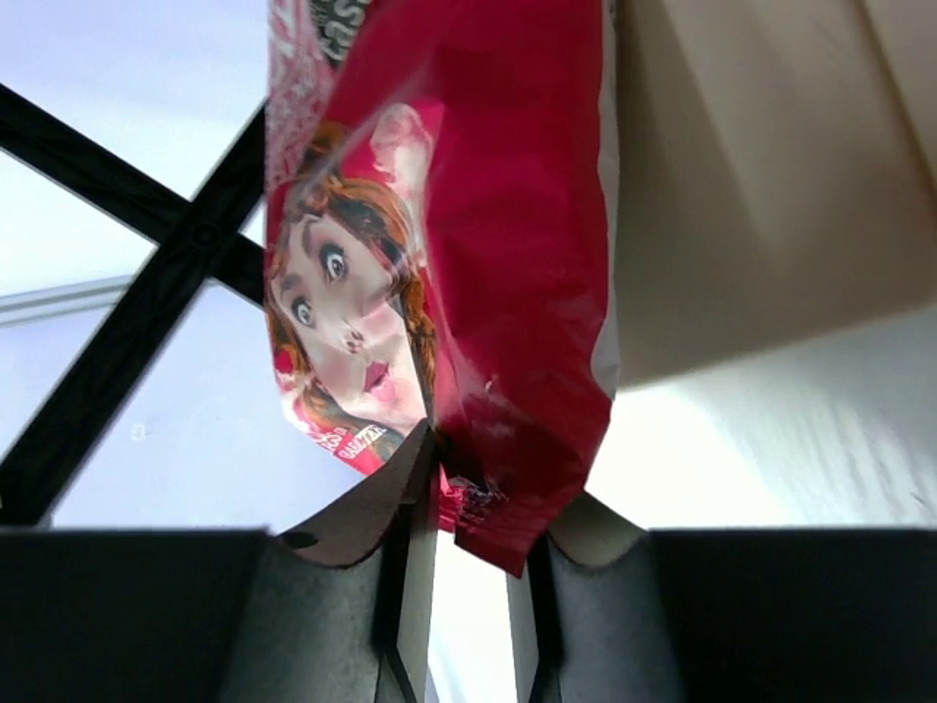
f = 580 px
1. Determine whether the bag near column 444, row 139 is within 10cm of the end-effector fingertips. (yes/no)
Yes.
